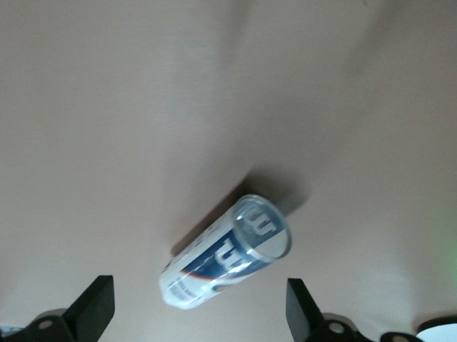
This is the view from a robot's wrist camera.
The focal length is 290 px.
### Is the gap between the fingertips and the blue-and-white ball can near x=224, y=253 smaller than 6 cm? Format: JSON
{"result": false}

